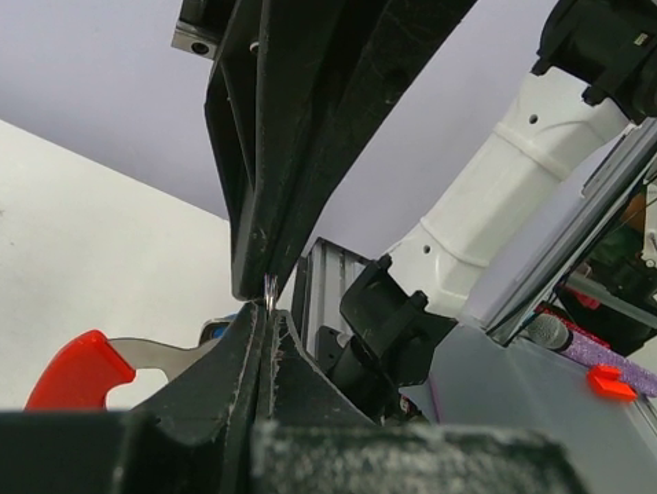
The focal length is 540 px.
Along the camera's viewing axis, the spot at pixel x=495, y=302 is 808 mm out.
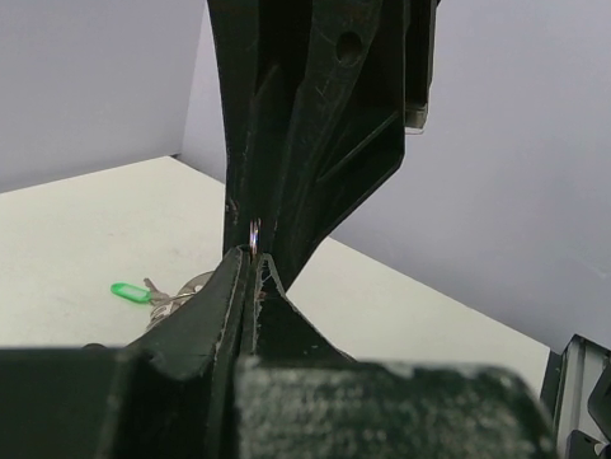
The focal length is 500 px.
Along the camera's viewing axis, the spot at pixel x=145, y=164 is 870 mm out.
